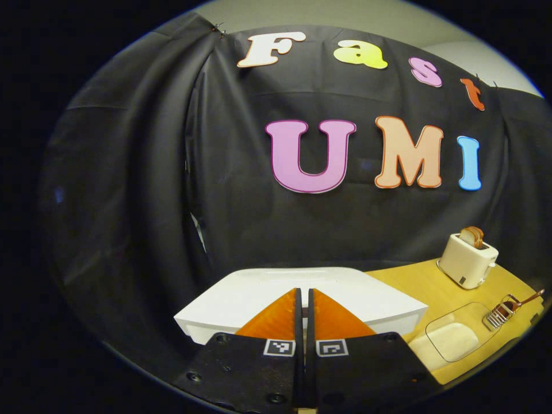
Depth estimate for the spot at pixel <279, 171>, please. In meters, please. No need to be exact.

About 0.61 meters

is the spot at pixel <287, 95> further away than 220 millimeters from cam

Yep

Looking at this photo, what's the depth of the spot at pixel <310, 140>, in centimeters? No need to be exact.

About 56 centimeters

